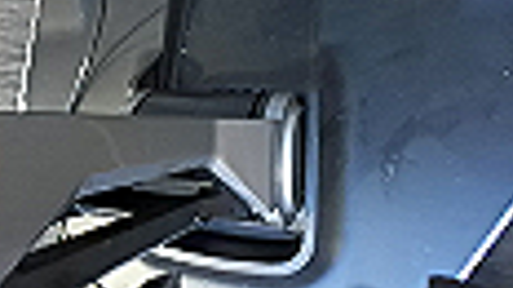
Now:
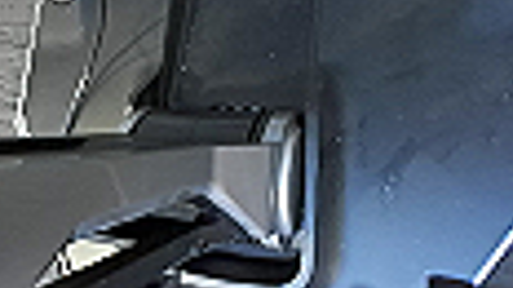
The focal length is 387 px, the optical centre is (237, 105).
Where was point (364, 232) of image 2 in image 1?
[366, 210]
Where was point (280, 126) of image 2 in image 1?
[280, 106]
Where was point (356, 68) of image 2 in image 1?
[356, 48]
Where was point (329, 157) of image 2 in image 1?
[329, 135]
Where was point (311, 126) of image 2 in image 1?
[311, 105]
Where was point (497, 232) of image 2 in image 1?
[498, 206]
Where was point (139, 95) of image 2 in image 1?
[139, 80]
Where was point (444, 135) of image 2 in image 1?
[445, 112]
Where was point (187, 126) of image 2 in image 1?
[189, 106]
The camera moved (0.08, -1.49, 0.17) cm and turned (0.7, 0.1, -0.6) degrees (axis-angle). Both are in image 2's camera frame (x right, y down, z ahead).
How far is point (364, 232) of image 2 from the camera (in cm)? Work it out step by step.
Same point in image 1: (366, 210)
Lens distortion: small
Corrected for the turn = (366, 210) rotated by (-0.7, -0.1, 0.6) degrees = (365, 216)
Disparity in y = 216 - 232 = -16 px
Pixels from centre = 216 - 105 = 111 px
Depth = (focal length * move down - pixels from centre * move ahead) / disparity = (387 * (-1.49) - 111 * 0.17) / (-16) = (-576.63 - 18.87) / (-16) = -595.5 / (-16) = 37.2 cm
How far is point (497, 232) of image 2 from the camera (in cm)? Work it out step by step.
Same point in image 1: (498, 206)
Lens distortion: small
Corrected for the turn = (498, 206) rotated by (-0.7, -0.1, 0.6) degrees = (497, 214)
Disparity in y = 214 - 232 = -18 px
Pixels from centre = 214 - 105 = 109 px
Depth = (focal length * move down - pixels from centre * move ahead) / disparity = (387 * (-1.49) - 109 * 0.17) / (-18) = (-576.63 - 18.53) / (-18) = -595.16 / (-18) = 33.1 cm
